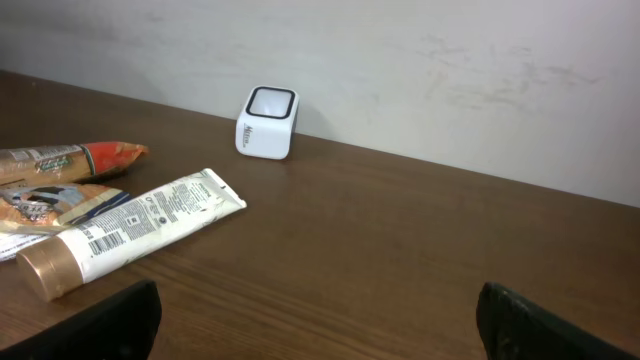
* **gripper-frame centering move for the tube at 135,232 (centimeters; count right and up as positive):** -17.5, -10.3
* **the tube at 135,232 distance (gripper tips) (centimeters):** 27.5
